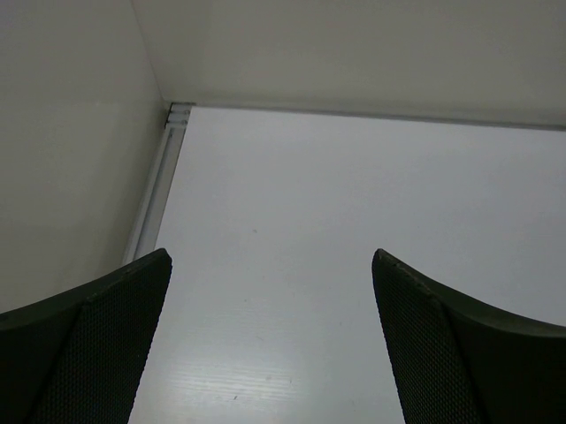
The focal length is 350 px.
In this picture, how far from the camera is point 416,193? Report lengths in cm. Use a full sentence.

In this image, the depth of point 416,193 is roughly 62.6 cm.

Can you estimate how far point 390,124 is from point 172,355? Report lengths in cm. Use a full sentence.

Taking depth into account, point 172,355 and point 390,124 are 58.9 cm apart.

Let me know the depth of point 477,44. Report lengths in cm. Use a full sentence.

The camera is separated from point 477,44 by 59.4 cm.

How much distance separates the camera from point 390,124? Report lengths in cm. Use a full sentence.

Looking through the camera, point 390,124 is about 72.0 cm away.

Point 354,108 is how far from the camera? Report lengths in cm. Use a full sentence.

Relative to the camera, point 354,108 sits at a depth of 73.0 cm.

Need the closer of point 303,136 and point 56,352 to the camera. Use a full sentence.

Of the two, point 303,136 and point 56,352, the one nearest the camera is point 56,352.

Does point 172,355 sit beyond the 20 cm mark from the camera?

Yes

